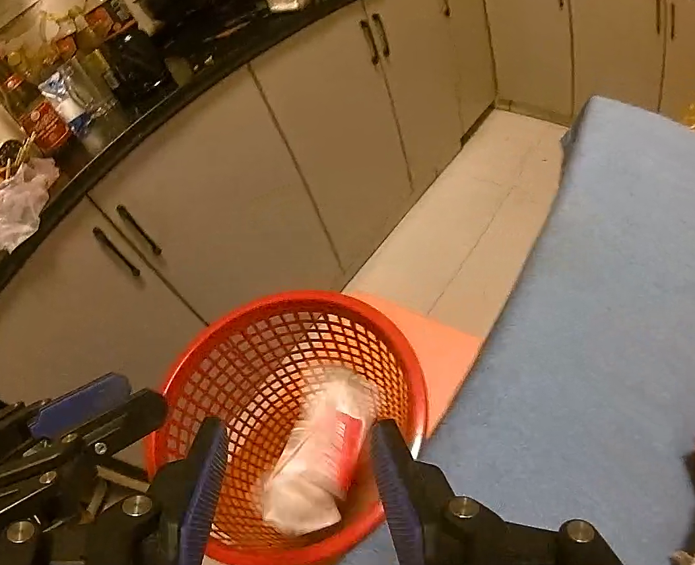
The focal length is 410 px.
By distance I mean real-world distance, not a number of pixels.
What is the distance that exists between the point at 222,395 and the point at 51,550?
0.941ft

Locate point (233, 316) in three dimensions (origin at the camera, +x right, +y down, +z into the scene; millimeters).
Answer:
(-91, 27, 315)

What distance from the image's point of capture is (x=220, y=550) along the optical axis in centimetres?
20.1

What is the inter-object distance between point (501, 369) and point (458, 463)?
65mm

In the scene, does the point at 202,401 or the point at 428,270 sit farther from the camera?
the point at 428,270

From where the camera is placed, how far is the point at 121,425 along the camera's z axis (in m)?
0.136

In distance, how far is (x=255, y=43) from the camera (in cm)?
66.6

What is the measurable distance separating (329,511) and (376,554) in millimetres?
89

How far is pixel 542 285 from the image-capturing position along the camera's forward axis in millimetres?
267

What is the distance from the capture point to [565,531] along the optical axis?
0.222 ft

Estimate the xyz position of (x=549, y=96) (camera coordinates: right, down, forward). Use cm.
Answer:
(85.8, -78.7, 141.4)

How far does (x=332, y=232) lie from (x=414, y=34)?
0.655m

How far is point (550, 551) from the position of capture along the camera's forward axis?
65 mm

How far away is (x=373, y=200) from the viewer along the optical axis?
46.43 inches

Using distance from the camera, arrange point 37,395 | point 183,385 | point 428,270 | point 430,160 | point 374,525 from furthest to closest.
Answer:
point 430,160 → point 428,270 → point 37,395 → point 183,385 → point 374,525

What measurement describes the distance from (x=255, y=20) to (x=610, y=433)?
0.917m

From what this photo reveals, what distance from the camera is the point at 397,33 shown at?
971 mm

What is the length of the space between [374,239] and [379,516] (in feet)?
3.627

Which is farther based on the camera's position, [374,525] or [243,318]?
[243,318]

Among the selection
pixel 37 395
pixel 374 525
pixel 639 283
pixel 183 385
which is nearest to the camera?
pixel 374 525

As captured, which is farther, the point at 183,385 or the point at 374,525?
the point at 183,385

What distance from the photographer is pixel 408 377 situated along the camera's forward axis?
0.245 m

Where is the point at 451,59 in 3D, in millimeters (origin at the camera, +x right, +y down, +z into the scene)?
(378, -777, 1225)
